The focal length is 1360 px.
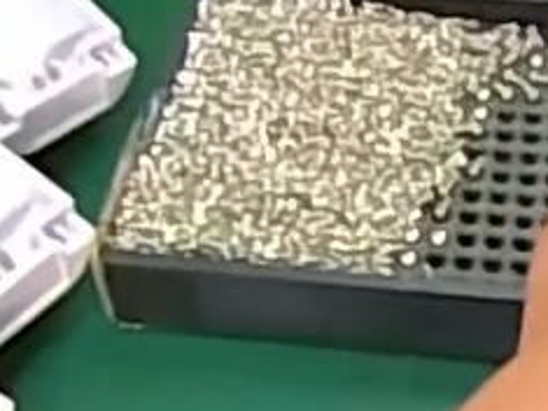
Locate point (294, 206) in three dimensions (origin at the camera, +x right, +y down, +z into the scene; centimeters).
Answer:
(0.5, 0.0, 29.2)

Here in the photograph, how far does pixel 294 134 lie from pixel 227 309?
0.139 ft

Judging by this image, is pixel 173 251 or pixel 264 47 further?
pixel 264 47

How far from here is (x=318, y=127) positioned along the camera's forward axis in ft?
1.00

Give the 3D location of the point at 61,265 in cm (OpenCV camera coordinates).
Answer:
(-4.4, 1.2, 28.7)

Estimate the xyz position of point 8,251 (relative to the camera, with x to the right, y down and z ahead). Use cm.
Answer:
(-5.5, 0.9, 28.7)

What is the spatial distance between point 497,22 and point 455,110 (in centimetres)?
2.9

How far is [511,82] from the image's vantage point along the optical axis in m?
0.32

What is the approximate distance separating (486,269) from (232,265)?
0.05 m

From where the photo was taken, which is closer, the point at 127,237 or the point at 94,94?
the point at 127,237

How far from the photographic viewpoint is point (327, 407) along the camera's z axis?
29.1 cm

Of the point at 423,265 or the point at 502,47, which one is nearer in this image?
the point at 423,265

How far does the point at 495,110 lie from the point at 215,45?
0.07m

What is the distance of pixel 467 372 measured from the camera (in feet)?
0.94

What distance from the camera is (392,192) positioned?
296mm

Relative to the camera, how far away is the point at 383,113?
0.31 m

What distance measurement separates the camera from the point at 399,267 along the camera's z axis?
287 millimetres

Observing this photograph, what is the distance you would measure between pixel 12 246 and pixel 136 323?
0.03 metres

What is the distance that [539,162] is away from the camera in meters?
0.30

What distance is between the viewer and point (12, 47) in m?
0.33

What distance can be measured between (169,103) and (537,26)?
0.09 m
